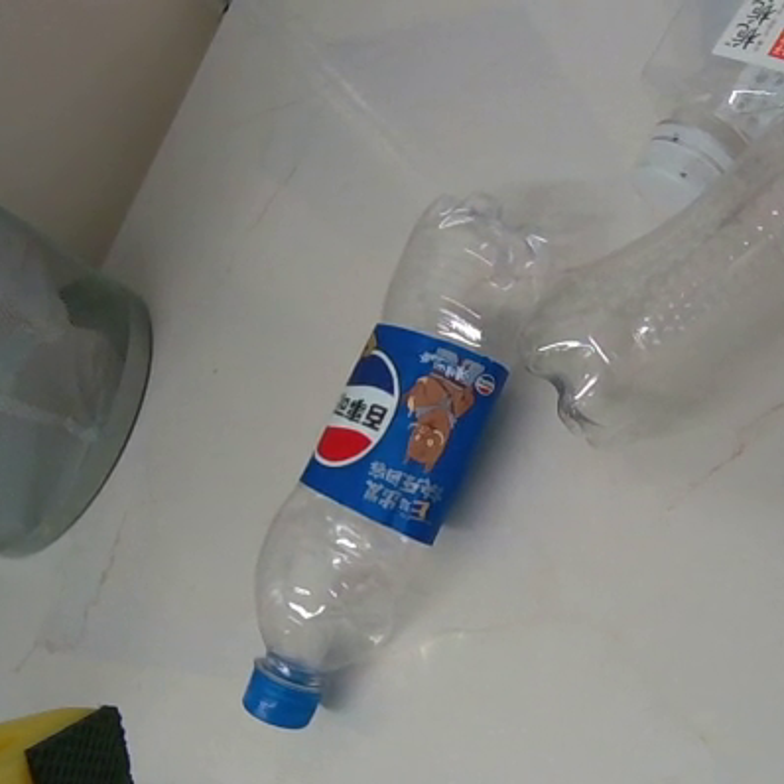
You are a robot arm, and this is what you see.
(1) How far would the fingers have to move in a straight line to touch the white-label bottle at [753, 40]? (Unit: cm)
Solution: 26.6
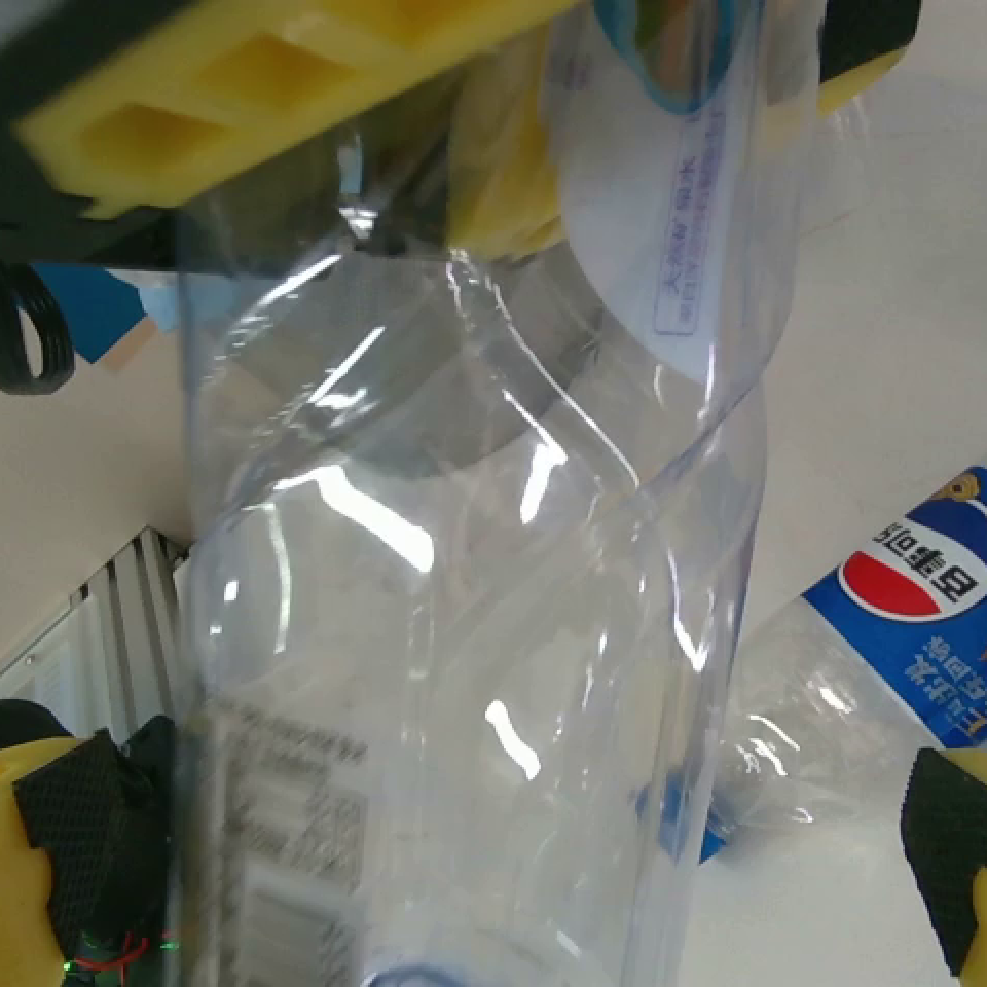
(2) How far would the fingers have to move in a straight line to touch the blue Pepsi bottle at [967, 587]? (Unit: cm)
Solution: 21.5
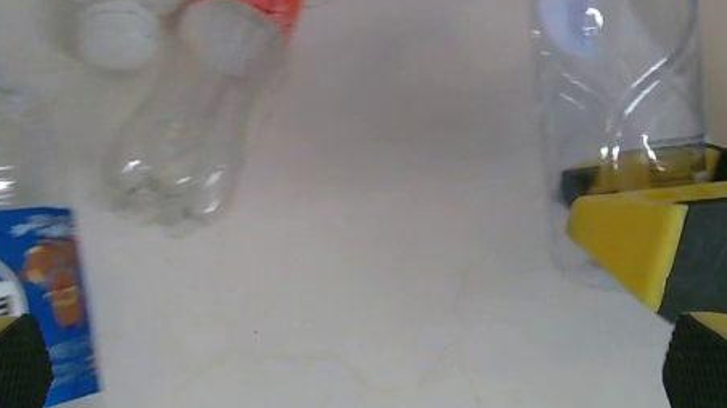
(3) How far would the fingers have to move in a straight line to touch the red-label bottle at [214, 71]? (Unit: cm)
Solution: 30.1
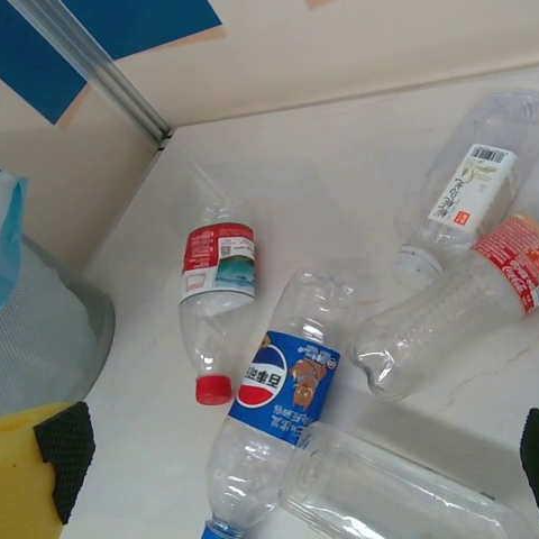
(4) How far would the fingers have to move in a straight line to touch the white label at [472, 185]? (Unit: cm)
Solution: 30.8
